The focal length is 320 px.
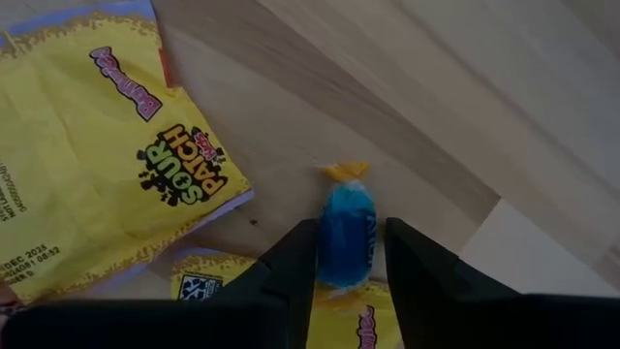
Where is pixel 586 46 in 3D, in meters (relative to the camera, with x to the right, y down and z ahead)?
(0.096, -0.045, 0.109)

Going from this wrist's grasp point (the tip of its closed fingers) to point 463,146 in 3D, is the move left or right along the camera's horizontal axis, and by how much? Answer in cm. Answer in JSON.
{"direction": "right", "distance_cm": 4.2}

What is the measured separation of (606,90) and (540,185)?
0.133ft

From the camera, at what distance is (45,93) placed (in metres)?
0.086

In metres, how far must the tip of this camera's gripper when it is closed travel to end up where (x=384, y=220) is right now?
0.015

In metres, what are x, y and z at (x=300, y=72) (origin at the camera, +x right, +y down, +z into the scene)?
(-0.004, -0.034, 0.102)

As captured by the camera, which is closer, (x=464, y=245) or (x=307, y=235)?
(x=307, y=235)

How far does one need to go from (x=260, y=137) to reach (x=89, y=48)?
53 millimetres

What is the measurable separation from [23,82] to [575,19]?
0.571 ft

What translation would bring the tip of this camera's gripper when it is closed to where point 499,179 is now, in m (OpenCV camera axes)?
(0.057, -0.017, 0.004)

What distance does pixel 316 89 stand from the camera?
0.338 feet

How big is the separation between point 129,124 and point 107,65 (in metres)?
0.018

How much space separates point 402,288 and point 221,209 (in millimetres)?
58

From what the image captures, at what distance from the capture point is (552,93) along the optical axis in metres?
0.110

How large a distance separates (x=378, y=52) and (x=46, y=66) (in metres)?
0.098

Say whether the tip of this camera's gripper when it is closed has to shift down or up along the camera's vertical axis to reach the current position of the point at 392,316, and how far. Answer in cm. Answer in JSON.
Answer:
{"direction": "down", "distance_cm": 3.0}

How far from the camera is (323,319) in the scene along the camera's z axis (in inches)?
4.18

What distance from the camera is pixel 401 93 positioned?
0.347 ft

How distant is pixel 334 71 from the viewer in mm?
103

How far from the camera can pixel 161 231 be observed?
0.095 metres

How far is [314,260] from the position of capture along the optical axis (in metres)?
0.094

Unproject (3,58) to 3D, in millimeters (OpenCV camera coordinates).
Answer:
(-85, -32, 86)

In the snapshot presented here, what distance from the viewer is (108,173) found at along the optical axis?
88mm

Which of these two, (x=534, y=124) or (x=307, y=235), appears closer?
(x=307, y=235)

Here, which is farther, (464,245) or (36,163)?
(464,245)
